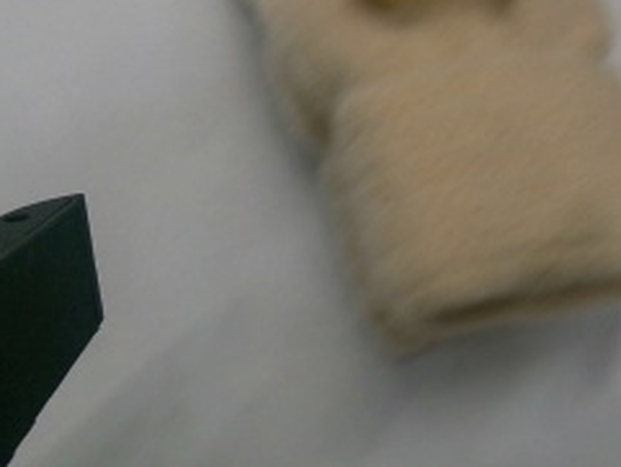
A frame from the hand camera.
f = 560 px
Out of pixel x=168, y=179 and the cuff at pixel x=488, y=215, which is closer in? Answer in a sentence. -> When pixel x=168, y=179 and the cuff at pixel x=488, y=215 are compared by distance to the camera, the closer is the cuff at pixel x=488, y=215.
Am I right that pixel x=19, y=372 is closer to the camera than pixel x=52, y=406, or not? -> Yes
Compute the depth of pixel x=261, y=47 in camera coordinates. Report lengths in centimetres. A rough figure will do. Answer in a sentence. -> The scene depth at pixel x=261, y=47 is 18 centimetres.
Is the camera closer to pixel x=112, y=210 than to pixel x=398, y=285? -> No
